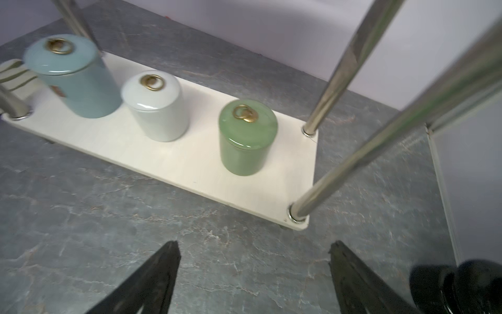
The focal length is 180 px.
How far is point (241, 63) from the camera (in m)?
0.541
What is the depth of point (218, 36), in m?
0.588
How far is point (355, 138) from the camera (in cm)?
46.4
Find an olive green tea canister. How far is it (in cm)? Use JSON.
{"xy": [248, 120], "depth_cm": 22.3}
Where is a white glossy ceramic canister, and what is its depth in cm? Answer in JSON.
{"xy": [152, 95], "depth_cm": 23.1}
